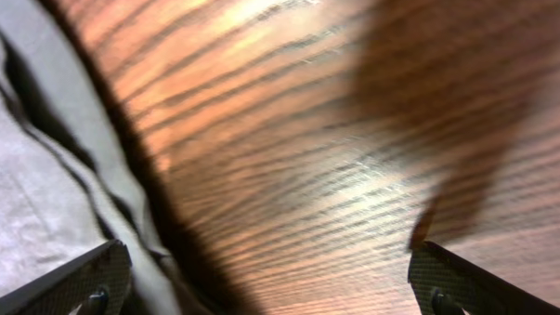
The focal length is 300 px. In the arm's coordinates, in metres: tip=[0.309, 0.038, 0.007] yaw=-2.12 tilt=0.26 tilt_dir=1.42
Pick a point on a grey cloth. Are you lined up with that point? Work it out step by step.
Grey cloth: pixel (45, 194)
Spot straight below the gripper: (280, 219)
Offset right in the picture ≈ -0.093 m
Offset up in the picture ≈ 0.001 m
Picture right, in the arm's axes = (cos(yaw), sin(yaw)) = (cos(-2.12), sin(-2.12)) = (-0.522, -0.853)
Picture up, in the arm's axes = (-sin(yaw), cos(yaw)) = (0.853, -0.522)
Move = offset right × picture right + offset up × picture up = -0.093 × (-0.522, -0.853) + 0.001 × (0.853, -0.522) = (0.049, 0.079) m
Target = tip + move = (0.309, 0.038) + (0.049, 0.079) = (0.358, 0.117) m
Length of the move = √(0.049² + 0.079²) = 0.093 m
Lined up (within 0.02 m)? 0.093 ≥ 0.02, so no
